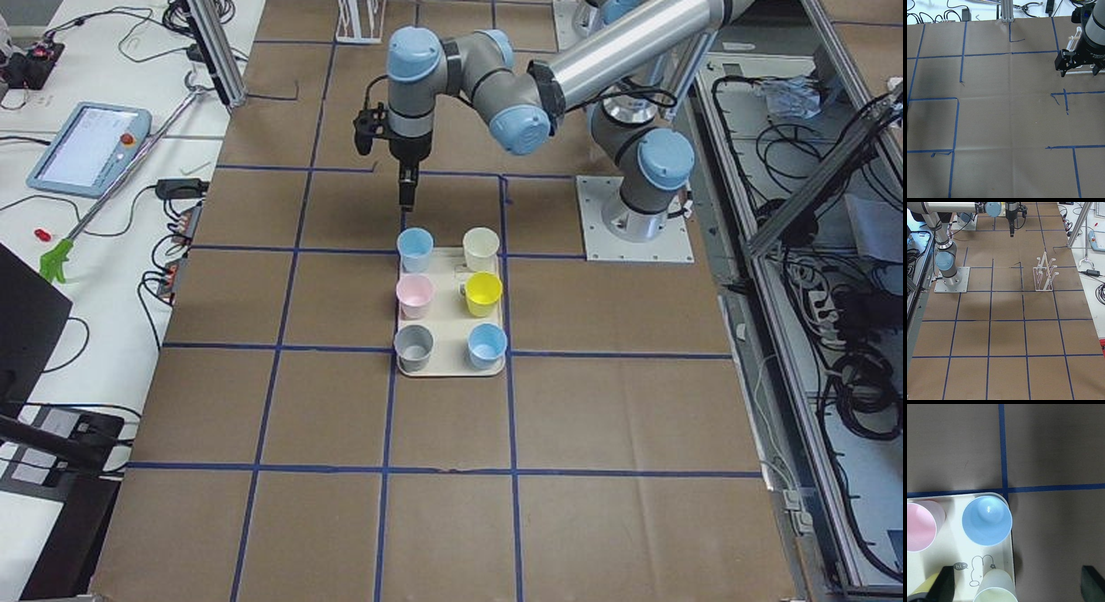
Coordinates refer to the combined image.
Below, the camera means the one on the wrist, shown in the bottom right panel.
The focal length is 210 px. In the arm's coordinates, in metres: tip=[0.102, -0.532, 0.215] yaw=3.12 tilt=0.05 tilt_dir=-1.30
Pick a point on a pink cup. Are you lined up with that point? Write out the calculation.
Pink cup: at (911, 526)
Going straight down, the gripper lands at: (1013, 517)
Offset right in the picture ≈ -0.179 m
Offset up in the picture ≈ -0.007 m
Picture right, in the arm's axes = (cos(yaw), sin(yaw)) = (cos(3.12), sin(3.12)) = (-1.000, 0.022)
Picture up, in the arm's axes = (-sin(yaw), cos(yaw)) = (-0.022, -1.000)
Move = offset right × picture right + offset up × picture up = -0.179 × (-1.000, 0.022) + (-0.007) × (-0.022, -1.000) = (0.179, 0.003) m
Goal = tip + move = (0.102, -0.532) + (0.179, 0.003) = (0.281, -0.529) m
Distance to move = √(0.179² + 0.003²) = 0.179 m
Lined up (within 0.02 m)? 0.179 ≥ 0.02, so no
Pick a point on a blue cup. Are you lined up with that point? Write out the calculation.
Blue cup: at (986, 523)
Going straight down, the gripper lands at: (1013, 517)
Offset right in the picture ≈ -0.049 m
Offset up in the picture ≈ -0.010 m
Picture right, in the arm's axes = (cos(yaw), sin(yaw)) = (cos(3.12), sin(3.12)) = (-1.000, 0.022)
Picture up, in the arm's axes = (-sin(yaw), cos(yaw)) = (-0.022, -1.000)
Move = offset right × picture right + offset up × picture up = -0.049 × (-1.000, 0.022) + (-0.010) × (-0.022, -1.000) = (0.049, 0.009) m
Goal = tip + move = (0.102, -0.532) + (0.049, 0.009) = (0.151, -0.523) m
Distance to move = √(0.049² + 0.009²) = 0.050 m
Lined up (within 0.02 m)? 0.050 ≥ 0.02, so no
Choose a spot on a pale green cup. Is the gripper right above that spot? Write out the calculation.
Pale green cup: at (995, 586)
Going straight down, the gripper lands at: (1013, 517)
Offset right in the picture ≈ -0.030 m
Offset up in the picture ≈ -0.098 m
Picture right, in the arm's axes = (cos(yaw), sin(yaw)) = (cos(3.12), sin(3.12)) = (-1.000, 0.022)
Picture up, in the arm's axes = (-sin(yaw), cos(yaw)) = (-0.022, -1.000)
Move = offset right × picture right + offset up × picture up = -0.030 × (-1.000, 0.022) + (-0.098) × (-0.022, -1.000) = (0.032, 0.097) m
Goal = tip + move = (0.102, -0.532) + (0.032, 0.097) = (0.134, -0.435) m
Distance to move = √(0.032² + 0.097²) = 0.102 m
Lined up (within 0.02 m)? 0.102 ≥ 0.02, so no
